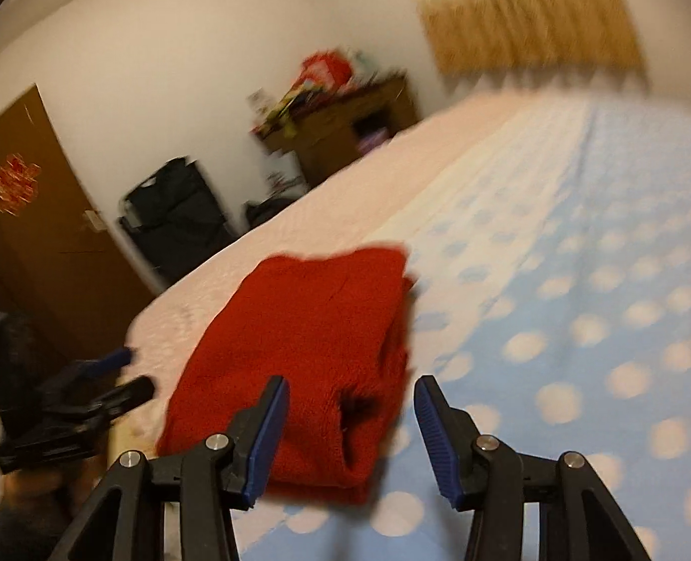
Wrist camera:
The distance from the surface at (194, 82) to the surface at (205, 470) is 89.7 inches.
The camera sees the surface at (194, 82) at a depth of 62.6 inches.
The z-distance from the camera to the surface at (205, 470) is 2.4 inches.
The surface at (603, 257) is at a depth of 8.5 inches.
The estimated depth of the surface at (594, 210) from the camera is 10.8 inches.
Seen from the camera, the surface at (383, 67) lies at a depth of 82.0 inches.
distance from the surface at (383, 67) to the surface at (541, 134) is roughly 83.0 inches
